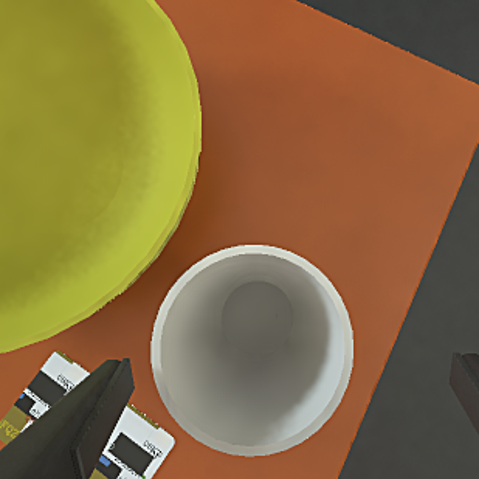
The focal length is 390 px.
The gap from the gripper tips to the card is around 15 cm.
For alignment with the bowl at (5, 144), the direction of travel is left.
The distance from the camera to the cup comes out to 22 cm.
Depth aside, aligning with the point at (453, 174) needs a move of 11 cm to the right and 4 cm up.
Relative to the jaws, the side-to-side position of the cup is 2 cm to the left.
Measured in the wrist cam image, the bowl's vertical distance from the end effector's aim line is 6 cm up.
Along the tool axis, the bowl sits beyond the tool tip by 13 cm.
